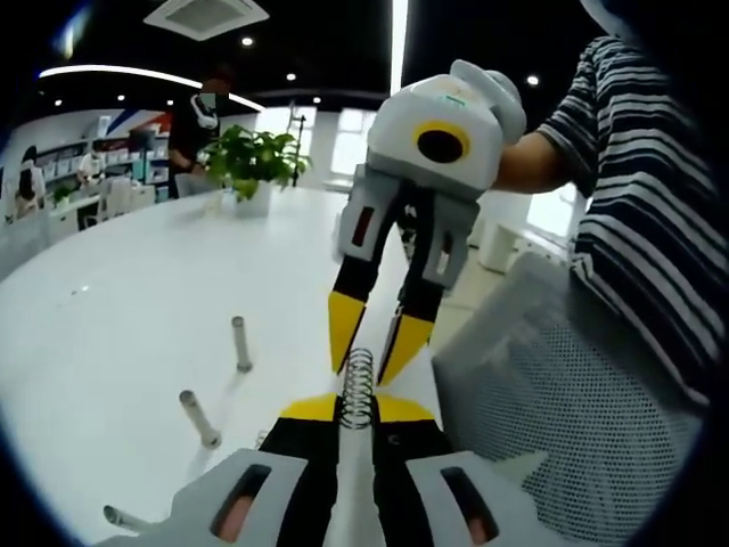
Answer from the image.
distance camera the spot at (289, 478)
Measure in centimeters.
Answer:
4.5 cm.
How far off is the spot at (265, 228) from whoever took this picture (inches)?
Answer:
25.2 in.
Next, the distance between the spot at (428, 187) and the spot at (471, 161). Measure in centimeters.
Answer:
4.0 cm.
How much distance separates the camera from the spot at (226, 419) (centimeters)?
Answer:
14.9 cm.
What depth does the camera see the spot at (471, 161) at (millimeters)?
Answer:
104 mm.
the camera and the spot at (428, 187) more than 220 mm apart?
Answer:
No.
